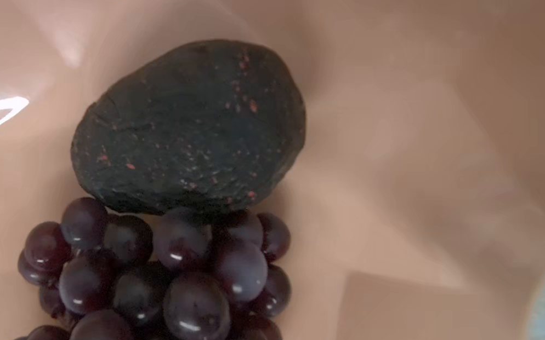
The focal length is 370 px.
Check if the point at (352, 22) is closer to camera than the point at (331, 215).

Yes

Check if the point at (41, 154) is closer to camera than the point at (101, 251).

No

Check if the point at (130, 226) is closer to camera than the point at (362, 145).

Yes

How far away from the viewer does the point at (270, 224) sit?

5.6 in

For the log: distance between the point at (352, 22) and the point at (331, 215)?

2.8 in

